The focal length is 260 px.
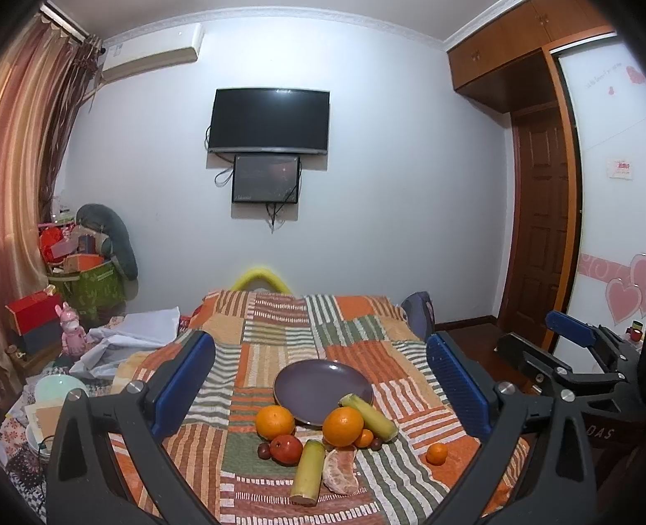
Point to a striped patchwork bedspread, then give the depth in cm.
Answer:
(279, 325), 74.5 cm

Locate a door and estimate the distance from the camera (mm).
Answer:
(539, 242), 1509 mm

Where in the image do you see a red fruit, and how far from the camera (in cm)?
(285, 449), 28.5 cm

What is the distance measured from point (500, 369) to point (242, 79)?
2.616m

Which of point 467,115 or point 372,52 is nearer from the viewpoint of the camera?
point 372,52

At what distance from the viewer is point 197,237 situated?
57.60 inches

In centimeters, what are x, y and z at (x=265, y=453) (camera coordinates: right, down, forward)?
(-8.4, 28.2, 29.0)

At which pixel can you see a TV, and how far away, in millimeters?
(271,120), 1334 millimeters

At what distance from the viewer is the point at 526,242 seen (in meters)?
1.655

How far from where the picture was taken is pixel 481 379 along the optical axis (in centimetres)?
7.3

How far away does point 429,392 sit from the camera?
463mm

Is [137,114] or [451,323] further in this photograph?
[451,323]

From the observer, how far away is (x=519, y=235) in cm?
173.0

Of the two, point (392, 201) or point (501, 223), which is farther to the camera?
point (501, 223)

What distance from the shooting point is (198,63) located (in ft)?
3.940

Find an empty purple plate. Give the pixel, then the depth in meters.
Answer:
(321, 383), 0.488 meters

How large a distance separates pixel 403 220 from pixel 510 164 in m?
1.303

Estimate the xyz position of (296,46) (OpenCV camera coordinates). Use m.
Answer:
(-0.185, -1.509, 1.301)

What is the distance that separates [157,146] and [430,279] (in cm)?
218.1

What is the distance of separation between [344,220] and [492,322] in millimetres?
1759

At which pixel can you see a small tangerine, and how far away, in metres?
(437, 453), 0.283 metres

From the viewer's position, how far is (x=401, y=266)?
1752mm

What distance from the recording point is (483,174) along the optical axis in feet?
5.707
